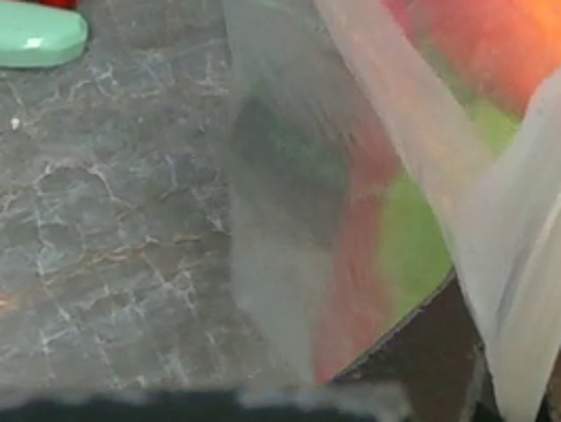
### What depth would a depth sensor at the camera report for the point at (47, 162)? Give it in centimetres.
36.8 centimetres.

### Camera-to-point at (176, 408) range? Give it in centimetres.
3.6 centimetres.

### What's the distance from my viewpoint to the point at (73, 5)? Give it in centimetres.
36.8 centimetres.

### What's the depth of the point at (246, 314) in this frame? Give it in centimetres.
37.7 centimetres.

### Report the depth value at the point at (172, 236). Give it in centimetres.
37.5 centimetres.

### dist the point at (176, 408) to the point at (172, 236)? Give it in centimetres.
34.0 centimetres.

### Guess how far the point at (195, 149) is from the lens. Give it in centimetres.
38.1 centimetres.

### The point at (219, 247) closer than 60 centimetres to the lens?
Yes.

